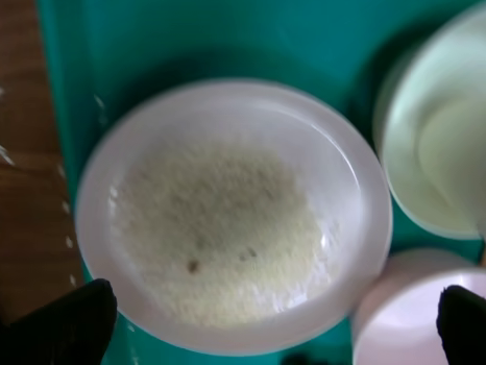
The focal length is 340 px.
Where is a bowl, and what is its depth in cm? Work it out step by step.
Position in the image: (258, 114)
Edges: (76, 228), (389, 206)
Size in pixels = √((389 − 76)² + (228 − 206)²) = 314 px
Actual size ≈ 18.2 cm
Distance = focal length × actual size ÷ size in pixels = 340 × 18.2 ÷ 314 = 19.7 cm
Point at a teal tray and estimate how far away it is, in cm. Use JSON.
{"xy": [137, 41], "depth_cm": 17.6}
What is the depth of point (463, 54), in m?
0.185
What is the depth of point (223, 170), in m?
0.200
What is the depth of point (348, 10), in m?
0.181
